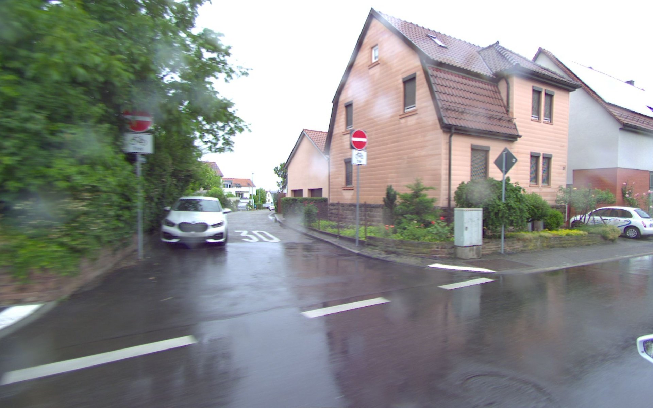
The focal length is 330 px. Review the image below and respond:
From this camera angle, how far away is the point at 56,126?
5.41 meters

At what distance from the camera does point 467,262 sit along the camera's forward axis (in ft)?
27.8

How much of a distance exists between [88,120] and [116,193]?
1.80 metres

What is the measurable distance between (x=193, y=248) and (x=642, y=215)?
2113cm

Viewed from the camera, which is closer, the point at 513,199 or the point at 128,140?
the point at 128,140

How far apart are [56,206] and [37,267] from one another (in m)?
0.90

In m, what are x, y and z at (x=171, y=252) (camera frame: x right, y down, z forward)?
(-4.24, 1.20, 9.01)

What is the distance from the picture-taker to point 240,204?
170 ft

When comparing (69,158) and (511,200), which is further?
(511,200)

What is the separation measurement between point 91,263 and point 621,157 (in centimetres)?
2599

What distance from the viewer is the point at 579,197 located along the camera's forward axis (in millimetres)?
14608

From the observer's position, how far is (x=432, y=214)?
1030 centimetres

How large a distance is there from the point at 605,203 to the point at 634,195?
5.15 metres

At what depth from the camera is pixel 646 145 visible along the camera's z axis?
2169cm

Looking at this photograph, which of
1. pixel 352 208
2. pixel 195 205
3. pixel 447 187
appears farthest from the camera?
pixel 352 208

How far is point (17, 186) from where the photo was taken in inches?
203

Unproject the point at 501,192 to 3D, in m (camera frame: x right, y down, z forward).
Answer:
(5.18, -0.39, 10.08)

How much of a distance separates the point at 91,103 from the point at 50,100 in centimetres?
61

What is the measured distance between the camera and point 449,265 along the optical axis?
7.95 meters

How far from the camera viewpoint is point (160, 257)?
8.93 m

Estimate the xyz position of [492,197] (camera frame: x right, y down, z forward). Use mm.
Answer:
(4831, -256, 9876)

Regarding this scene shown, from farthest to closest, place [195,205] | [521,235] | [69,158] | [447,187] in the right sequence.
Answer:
[447,187] → [521,235] → [195,205] → [69,158]

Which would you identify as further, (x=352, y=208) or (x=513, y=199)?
(x=352, y=208)
